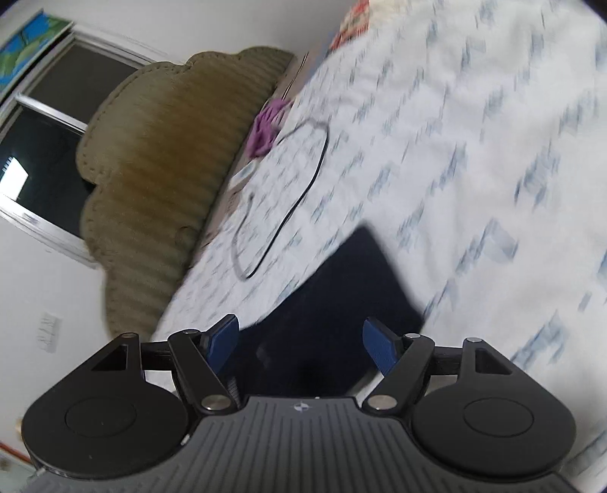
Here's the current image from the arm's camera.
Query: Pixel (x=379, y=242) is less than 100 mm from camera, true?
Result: Nope
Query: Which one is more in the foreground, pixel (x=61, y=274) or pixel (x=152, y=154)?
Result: pixel (x=61, y=274)
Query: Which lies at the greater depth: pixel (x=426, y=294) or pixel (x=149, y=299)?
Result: pixel (x=149, y=299)
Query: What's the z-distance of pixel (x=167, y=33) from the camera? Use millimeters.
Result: 1281
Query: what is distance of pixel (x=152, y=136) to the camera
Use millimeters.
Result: 1148
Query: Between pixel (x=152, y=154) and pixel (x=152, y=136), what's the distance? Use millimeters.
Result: 104
